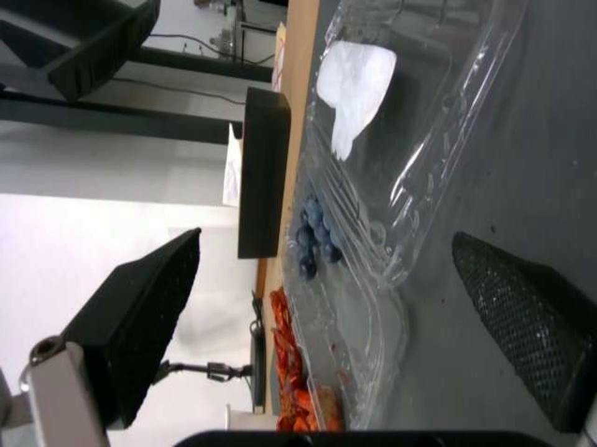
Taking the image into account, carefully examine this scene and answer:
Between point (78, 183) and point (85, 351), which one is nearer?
point (85, 351)

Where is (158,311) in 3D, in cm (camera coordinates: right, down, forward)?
(-4.2, 1.9, 8.9)

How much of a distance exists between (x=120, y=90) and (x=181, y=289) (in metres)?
0.941

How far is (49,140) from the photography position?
0.739 meters

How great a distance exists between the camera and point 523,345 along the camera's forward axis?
0.082m

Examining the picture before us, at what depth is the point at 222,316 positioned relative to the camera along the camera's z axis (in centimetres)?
85.7

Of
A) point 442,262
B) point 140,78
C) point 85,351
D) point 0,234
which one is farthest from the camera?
point 140,78

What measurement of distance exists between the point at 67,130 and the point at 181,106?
290 millimetres

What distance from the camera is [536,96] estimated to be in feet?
0.319

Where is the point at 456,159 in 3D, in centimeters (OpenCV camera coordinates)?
(7.0, -2.2, 13.3)

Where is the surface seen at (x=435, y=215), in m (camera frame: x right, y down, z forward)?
(0.066, -0.004, 0.146)

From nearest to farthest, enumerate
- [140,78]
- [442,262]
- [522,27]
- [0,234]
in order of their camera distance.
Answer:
[522,27]
[442,262]
[0,234]
[140,78]

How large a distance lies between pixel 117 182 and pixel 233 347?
47.8 cm

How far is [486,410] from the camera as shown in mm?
115

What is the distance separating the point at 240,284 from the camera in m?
0.783

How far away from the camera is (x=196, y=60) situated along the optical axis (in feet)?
3.631

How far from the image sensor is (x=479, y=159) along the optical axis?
120mm

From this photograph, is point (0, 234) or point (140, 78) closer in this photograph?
point (0, 234)

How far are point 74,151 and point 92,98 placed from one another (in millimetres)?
120

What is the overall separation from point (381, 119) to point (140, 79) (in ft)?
3.259

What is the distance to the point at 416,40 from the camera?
0.537 ft

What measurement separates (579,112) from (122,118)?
2.607 feet

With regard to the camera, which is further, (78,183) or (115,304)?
(78,183)
